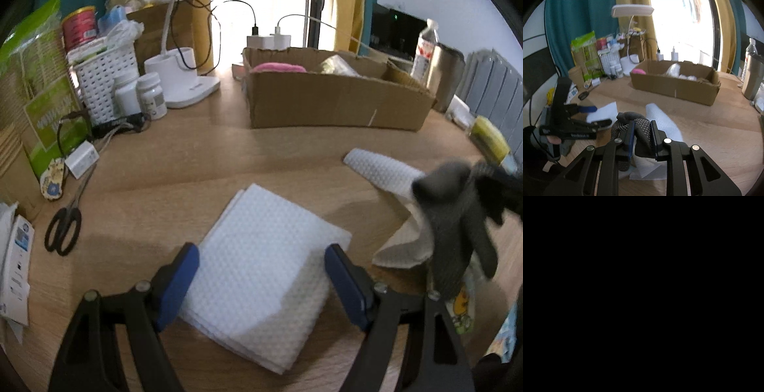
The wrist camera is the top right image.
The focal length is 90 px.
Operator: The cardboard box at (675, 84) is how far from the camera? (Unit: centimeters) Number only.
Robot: 22
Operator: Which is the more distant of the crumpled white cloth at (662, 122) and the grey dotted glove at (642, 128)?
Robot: crumpled white cloth
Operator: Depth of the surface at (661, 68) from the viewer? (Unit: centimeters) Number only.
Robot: 34
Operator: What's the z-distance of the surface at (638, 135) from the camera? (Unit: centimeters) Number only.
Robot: 11
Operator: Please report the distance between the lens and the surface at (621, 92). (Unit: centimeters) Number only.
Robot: 32
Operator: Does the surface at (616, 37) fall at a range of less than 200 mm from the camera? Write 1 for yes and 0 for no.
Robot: 0
